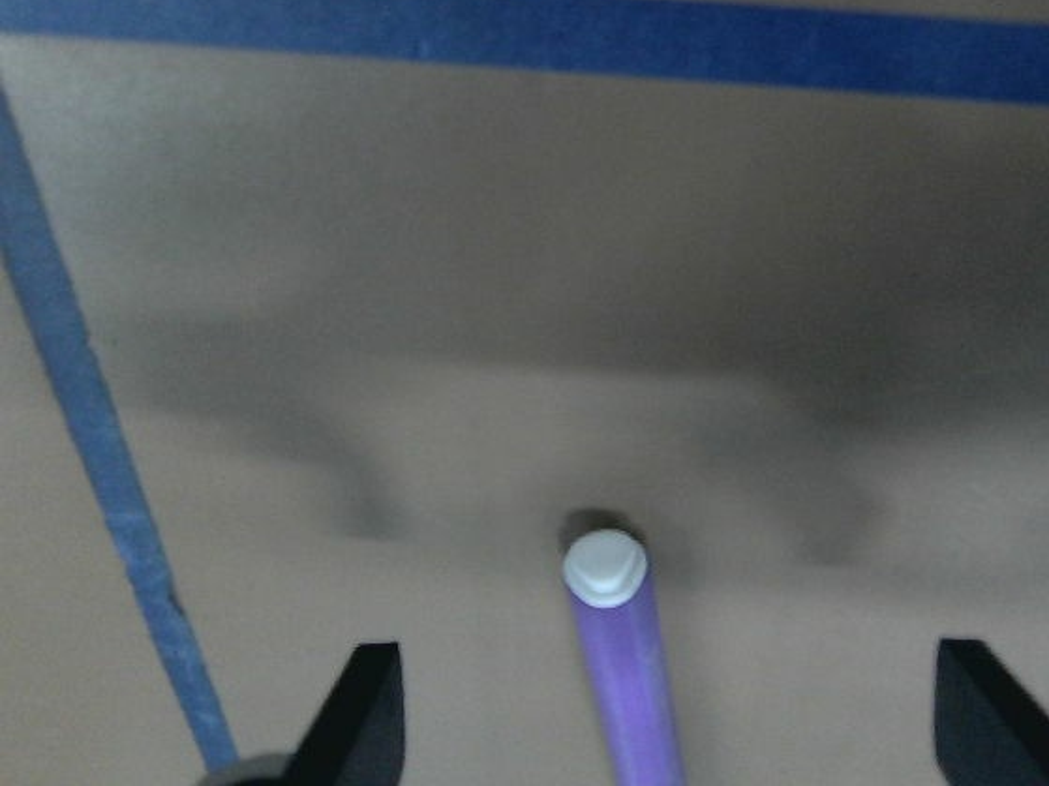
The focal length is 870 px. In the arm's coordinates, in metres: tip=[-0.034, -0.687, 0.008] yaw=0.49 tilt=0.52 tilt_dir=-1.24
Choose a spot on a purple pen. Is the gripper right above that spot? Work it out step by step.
Purple pen: at (622, 666)
Going straight down, the gripper lands at: (674, 594)
Offset right in the picture ≈ -0.009 m
Offset up in the picture ≈ -0.011 m
Picture right, in the arm's axes = (cos(yaw), sin(yaw)) = (cos(0.49), sin(0.49)) = (0.882, 0.471)
Picture up, in the arm's axes = (-sin(yaw), cos(yaw)) = (-0.471, 0.882)
Move = offset right · picture right + offset up · picture up = -0.009 · (0.882, 0.471) + (-0.011) · (-0.471, 0.882) = (-0.003, -0.014) m
Goal = tip + move = (-0.034, -0.687) + (-0.003, -0.014) = (-0.037, -0.701) m
Length of the move = √((-0.003)² + (-0.014)²) = 0.014 m
Lined up (within 0.02 m)? 0.014 < 0.02, so yes
